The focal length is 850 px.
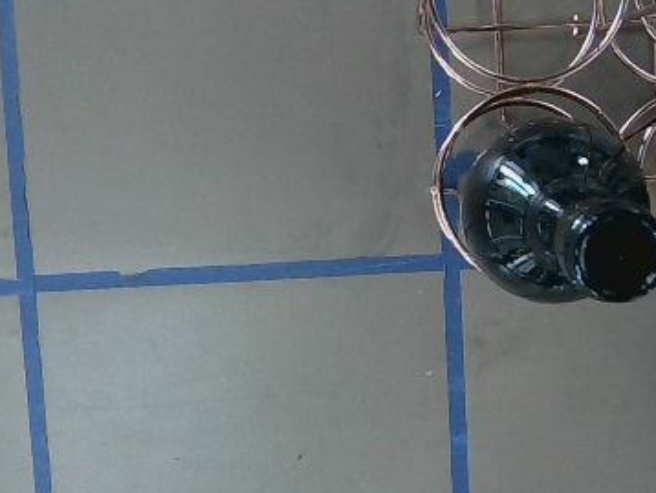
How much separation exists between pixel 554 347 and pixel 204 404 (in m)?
0.206

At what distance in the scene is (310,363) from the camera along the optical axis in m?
0.495

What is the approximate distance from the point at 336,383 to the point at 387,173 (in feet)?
0.412

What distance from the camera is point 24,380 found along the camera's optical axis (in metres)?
0.514

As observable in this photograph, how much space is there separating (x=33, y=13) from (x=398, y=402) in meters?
0.303

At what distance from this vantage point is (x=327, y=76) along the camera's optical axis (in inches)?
18.91

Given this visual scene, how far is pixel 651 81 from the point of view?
1.510 ft

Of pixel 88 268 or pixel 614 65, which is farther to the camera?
pixel 88 268

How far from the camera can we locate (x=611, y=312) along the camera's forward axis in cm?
47.3

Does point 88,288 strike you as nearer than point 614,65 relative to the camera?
No

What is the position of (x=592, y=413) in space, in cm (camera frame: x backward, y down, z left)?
(-47.9, 9.7, -15.3)

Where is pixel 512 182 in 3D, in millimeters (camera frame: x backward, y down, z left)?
(-306, -24, -67)

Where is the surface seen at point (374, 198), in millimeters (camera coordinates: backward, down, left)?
(-483, -27, -27)

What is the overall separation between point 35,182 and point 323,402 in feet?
0.682

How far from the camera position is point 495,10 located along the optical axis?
0.467 m

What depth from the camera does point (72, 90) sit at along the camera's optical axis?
0.497 metres

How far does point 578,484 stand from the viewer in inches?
19.02

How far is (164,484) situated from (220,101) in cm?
22.6

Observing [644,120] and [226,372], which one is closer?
[644,120]

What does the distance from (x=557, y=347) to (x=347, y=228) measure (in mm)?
139

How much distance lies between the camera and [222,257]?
1.625 feet
